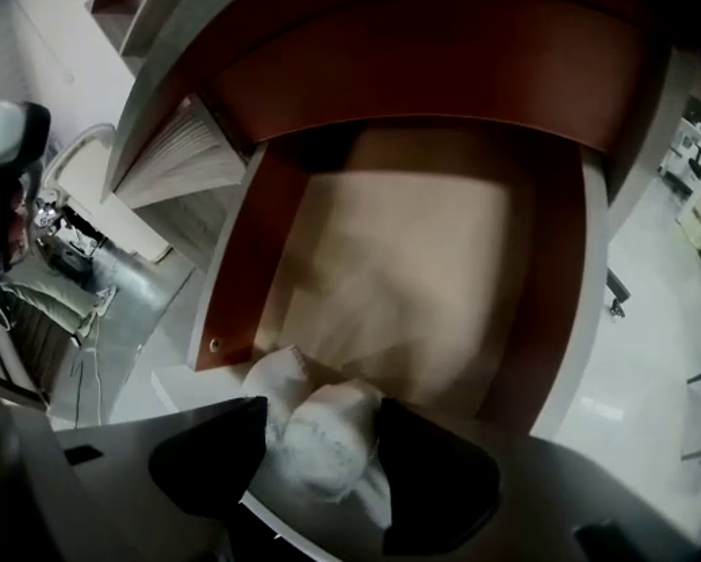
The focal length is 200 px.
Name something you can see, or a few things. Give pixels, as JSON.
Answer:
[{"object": "open drawer", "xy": [421, 248]}]

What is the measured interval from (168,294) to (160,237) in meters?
0.415

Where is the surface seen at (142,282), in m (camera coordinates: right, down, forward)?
(-1.082, -0.019, 0.763)

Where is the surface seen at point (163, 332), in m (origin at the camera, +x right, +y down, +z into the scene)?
(-0.712, 0.185, 0.577)

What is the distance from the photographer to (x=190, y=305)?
666 mm

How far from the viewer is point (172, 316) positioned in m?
0.607

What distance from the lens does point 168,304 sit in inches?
23.64

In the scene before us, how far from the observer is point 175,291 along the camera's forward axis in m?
0.628

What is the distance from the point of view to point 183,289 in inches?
25.02

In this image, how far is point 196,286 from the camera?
68.1cm

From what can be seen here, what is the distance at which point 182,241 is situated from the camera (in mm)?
551

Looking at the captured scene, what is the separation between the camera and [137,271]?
85.9 centimetres
